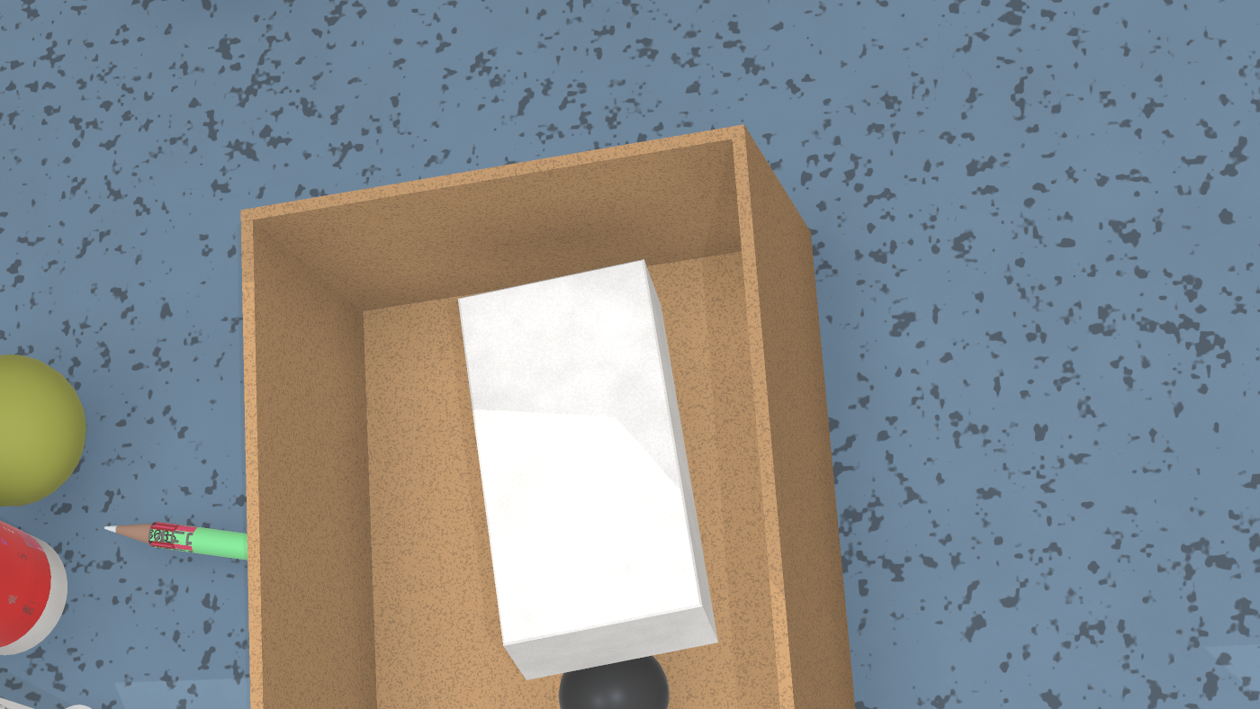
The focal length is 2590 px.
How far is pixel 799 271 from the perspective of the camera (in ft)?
3.358

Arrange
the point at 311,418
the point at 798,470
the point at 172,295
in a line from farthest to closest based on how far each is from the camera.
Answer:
1. the point at 172,295
2. the point at 311,418
3. the point at 798,470

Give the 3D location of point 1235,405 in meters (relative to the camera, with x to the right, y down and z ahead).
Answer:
(0.233, 0.020, 0.996)

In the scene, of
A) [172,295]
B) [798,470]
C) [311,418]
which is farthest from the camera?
[172,295]

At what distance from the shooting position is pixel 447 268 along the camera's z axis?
1.062 m

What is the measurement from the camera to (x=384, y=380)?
3.586 feet

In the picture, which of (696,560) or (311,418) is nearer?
(696,560)

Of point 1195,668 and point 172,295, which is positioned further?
point 172,295

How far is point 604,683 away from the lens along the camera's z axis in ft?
3.228

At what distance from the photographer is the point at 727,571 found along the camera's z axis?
1.028 metres

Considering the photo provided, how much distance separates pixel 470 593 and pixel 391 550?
1.59 inches

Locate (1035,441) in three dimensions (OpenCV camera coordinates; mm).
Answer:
(158, 34, 1013)

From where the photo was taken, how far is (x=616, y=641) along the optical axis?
38.01 inches

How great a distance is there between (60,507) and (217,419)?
0.261 ft

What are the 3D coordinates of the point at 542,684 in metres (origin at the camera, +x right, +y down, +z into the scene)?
(-0.035, 0.132, 1.036)

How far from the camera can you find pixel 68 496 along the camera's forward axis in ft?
3.679

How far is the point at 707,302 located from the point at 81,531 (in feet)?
0.950

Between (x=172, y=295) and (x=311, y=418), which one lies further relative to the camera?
(x=172, y=295)

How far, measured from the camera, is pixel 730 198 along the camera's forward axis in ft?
3.310

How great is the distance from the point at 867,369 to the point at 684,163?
12.7 cm

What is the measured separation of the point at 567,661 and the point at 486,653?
76 millimetres

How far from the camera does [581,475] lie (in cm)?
97.5

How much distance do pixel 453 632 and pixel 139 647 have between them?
0.141 metres
